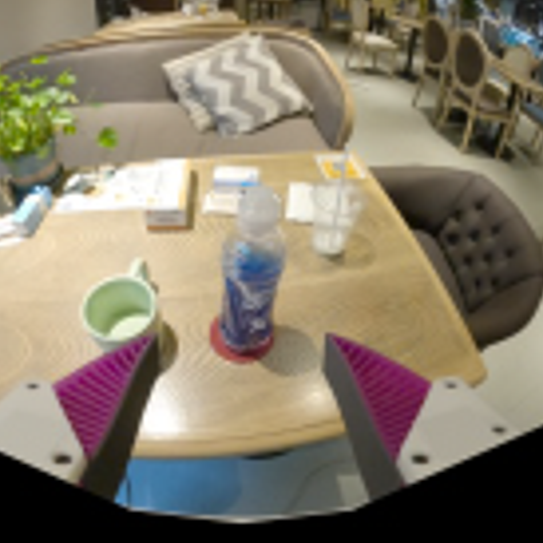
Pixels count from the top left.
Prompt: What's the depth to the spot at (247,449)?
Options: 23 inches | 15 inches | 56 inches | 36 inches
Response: 15 inches

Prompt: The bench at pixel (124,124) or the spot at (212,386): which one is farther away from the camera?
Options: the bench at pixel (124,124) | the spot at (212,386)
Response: the bench at pixel (124,124)

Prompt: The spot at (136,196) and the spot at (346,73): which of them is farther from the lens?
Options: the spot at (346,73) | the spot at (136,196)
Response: the spot at (346,73)

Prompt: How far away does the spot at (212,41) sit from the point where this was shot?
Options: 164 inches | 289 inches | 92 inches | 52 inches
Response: 52 inches

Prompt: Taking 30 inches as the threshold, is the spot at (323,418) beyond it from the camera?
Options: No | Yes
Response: No

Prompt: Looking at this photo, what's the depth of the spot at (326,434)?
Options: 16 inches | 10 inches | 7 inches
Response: 16 inches

